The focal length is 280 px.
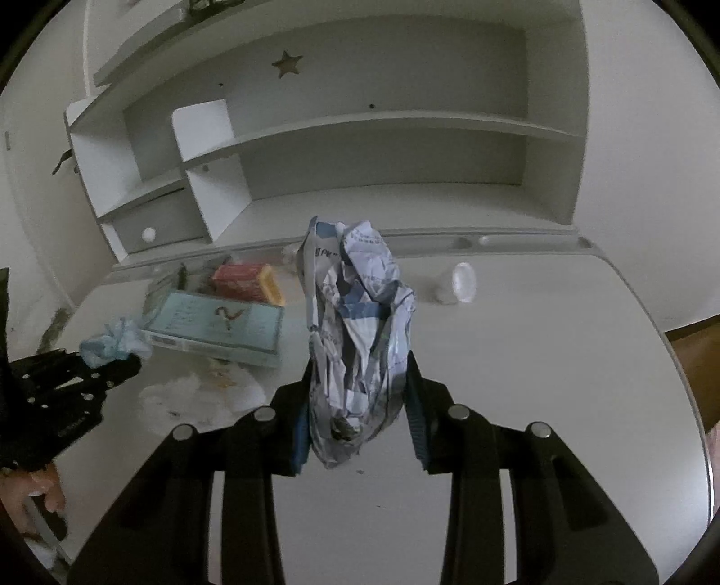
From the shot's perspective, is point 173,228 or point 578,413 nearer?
point 578,413

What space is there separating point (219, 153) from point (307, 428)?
365 mm

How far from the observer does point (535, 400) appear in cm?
17.9

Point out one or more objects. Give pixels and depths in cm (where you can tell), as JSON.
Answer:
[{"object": "crumpled wrapper", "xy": [360, 333], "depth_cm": 9.5}, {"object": "small white cup", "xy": [458, 283]}]

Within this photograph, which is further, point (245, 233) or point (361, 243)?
point (245, 233)

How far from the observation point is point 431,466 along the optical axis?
0.065m

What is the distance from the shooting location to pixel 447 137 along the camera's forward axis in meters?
0.394

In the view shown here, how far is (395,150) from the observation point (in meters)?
0.420

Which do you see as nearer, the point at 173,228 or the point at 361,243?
the point at 361,243

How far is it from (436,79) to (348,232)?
41.0cm

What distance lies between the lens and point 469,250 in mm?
328

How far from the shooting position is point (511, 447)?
0.213 feet

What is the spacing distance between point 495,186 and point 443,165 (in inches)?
4.13

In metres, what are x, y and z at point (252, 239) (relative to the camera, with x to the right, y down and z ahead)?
(-0.161, -0.092, 0.382)

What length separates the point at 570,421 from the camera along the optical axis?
158 millimetres

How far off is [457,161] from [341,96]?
22.7cm

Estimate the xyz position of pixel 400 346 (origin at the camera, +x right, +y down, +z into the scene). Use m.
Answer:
(0.014, 0.016, 0.100)

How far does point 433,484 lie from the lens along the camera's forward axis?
0.495ft
